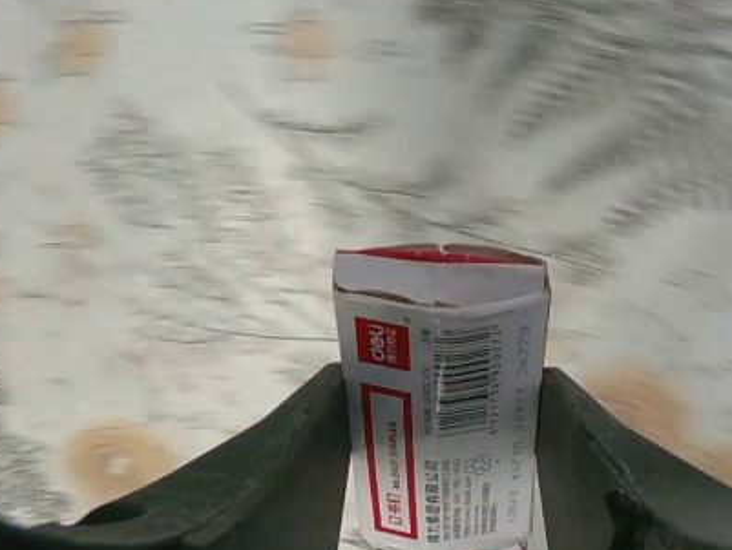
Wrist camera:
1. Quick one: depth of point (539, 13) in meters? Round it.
0.18 m
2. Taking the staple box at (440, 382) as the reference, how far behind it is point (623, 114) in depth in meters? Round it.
0.06 m
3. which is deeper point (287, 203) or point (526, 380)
point (287, 203)
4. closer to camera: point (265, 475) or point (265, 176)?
point (265, 475)
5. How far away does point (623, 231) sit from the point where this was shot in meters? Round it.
0.20 m
